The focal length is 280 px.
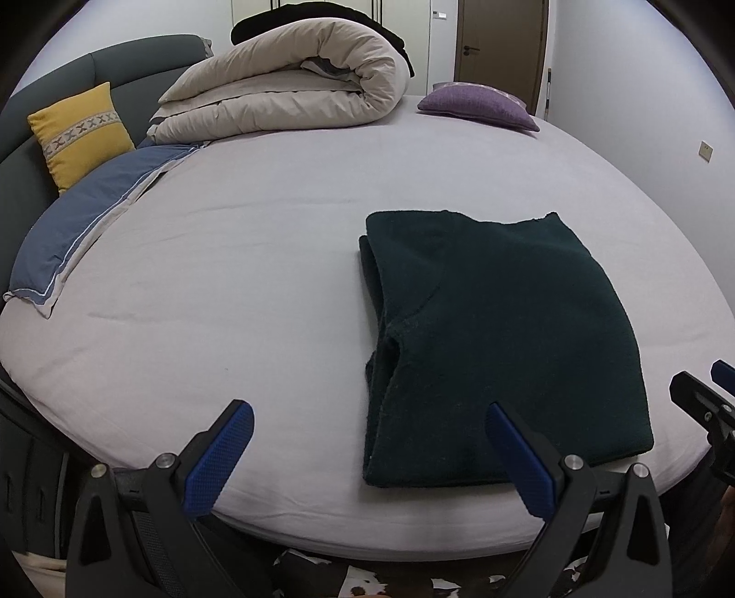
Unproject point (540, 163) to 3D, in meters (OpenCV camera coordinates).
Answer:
(0.423, -0.375, 0.519)

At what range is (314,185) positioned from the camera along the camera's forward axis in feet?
1.31

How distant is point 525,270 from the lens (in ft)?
0.65

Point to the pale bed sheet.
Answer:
(230, 276)

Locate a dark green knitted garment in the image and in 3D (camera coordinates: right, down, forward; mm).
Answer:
(496,336), at (85, 13, 171)

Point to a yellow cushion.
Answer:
(78, 134)

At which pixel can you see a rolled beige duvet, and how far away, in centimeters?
(285,88), 59.1 centimeters

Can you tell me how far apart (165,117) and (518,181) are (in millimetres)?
1140

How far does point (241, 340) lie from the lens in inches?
8.88

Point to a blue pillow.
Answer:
[87,221]

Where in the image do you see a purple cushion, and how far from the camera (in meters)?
(478,106), 0.702 meters

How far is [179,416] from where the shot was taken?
17.9cm

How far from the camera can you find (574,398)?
14.3 cm

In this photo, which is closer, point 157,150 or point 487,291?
point 487,291

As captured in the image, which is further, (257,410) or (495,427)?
(257,410)

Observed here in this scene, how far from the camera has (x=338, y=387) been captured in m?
0.20

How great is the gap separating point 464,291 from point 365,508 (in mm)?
160

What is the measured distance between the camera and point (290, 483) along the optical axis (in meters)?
0.16

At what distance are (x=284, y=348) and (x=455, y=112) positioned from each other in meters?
0.97

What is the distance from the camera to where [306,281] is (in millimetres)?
268

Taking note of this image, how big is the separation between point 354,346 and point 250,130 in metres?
0.81

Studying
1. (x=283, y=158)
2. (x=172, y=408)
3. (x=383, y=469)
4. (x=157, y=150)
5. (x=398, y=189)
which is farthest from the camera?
(x=157, y=150)

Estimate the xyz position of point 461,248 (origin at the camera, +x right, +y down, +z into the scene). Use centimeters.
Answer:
(7.8, -5.6, 22.0)
